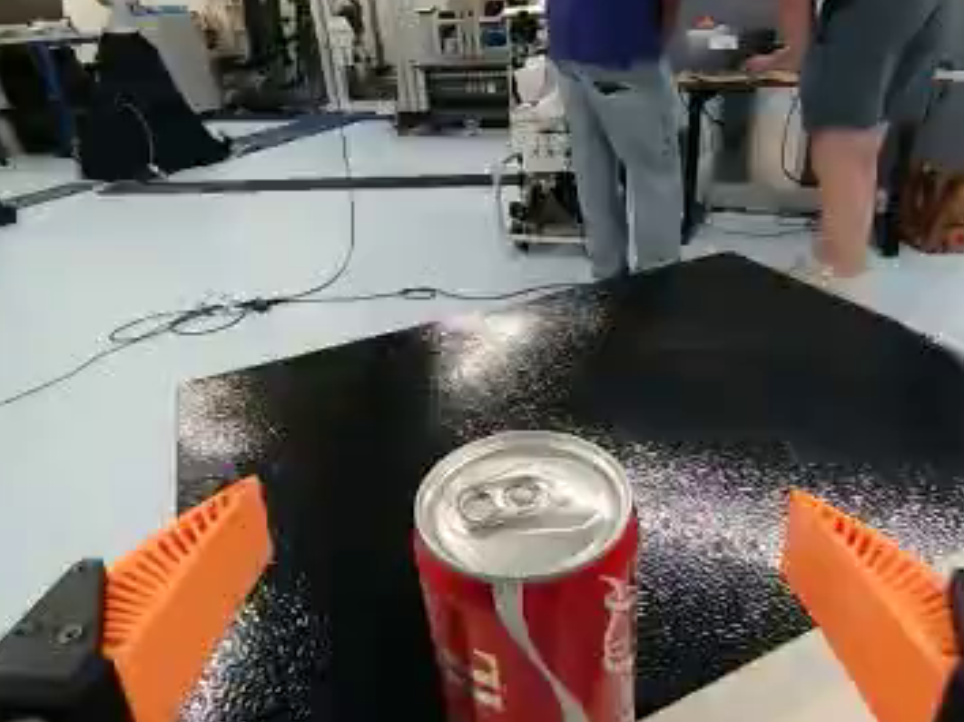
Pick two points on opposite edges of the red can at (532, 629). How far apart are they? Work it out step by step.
Physical size: about 4.9 cm
Endpoints: (431, 629), (633, 629)
Apparent size = 633 - 431 = 202 px
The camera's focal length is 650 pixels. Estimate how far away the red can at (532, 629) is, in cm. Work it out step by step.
Distance from the camera = focal length * physical size / apparent size = 650 * 4.9 / 202 = 15.8 cm
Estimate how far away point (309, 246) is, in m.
3.309
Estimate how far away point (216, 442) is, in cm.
37.4
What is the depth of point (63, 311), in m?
2.696
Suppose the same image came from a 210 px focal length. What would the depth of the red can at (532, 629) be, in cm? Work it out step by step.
Distance from the camera = focal length * physical size / apparent size = 210 * 4.9 / 202 = 5.1 cm
